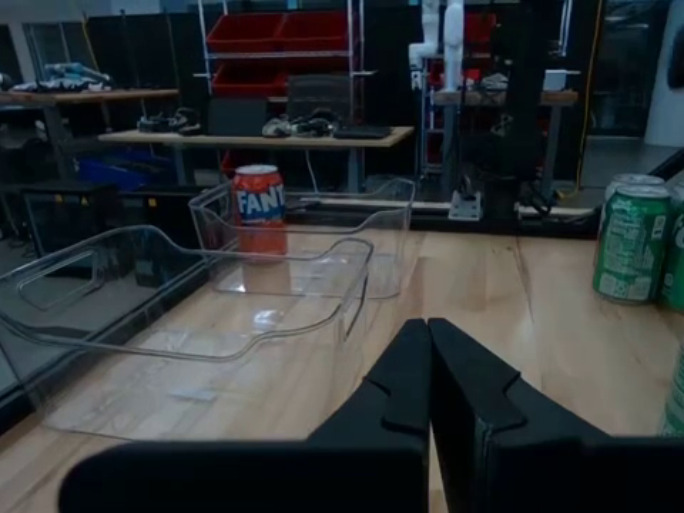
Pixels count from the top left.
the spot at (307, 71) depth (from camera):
363 cm
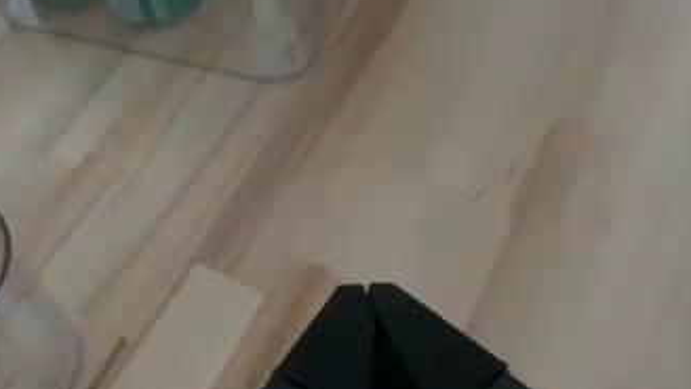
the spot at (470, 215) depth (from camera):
36 cm
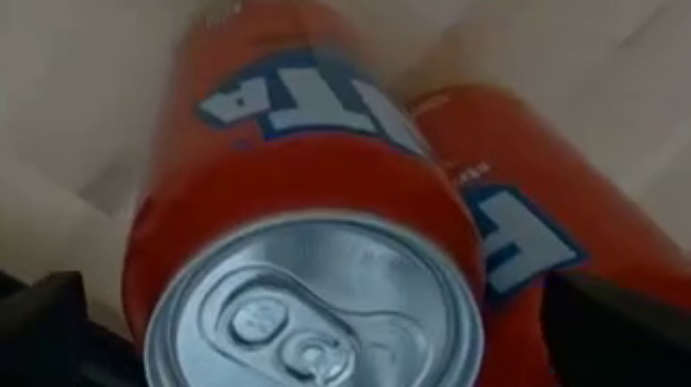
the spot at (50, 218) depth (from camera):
23 cm
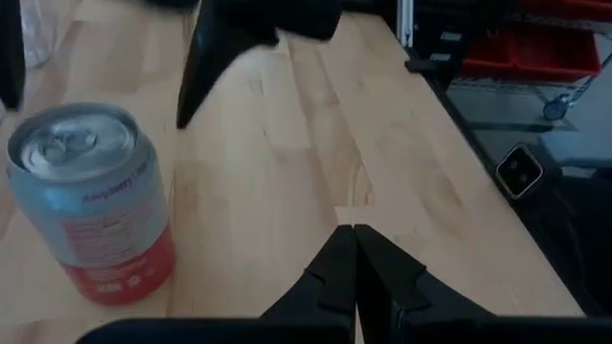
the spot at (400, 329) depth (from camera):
6 cm
